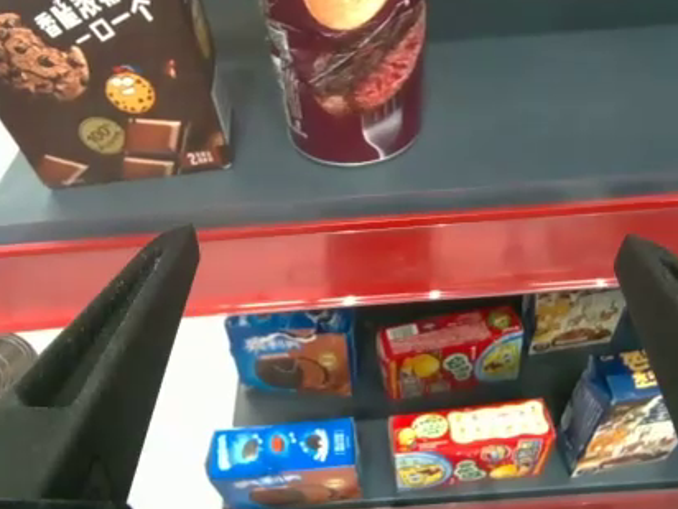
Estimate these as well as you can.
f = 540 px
Operator: Could you estimate how far the round can @ (348, 20) is from the camera?
Robot: About 20.1 cm from the camera.
Operator: Give an estimate of the overall length of the dark blue cracker box @ (282, 465).
Robot: Around 13.6 cm, longest side.
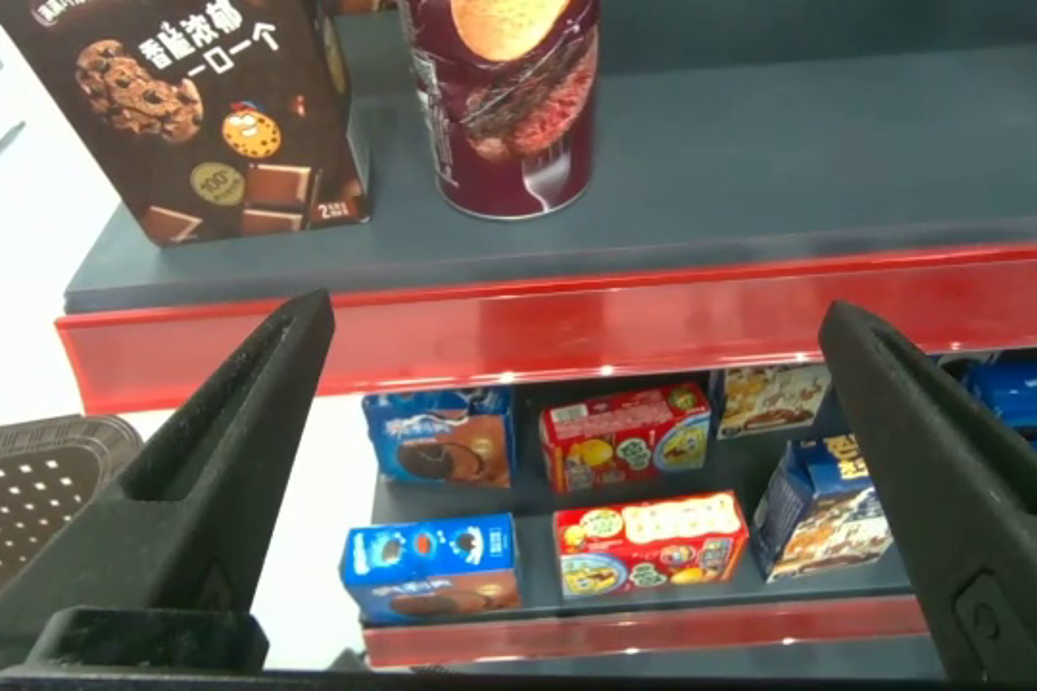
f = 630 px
Operator: Could you estimate how far the red shelf lip @ (972, 298) is from the camera?
Robot: About 23.7 cm from the camera.
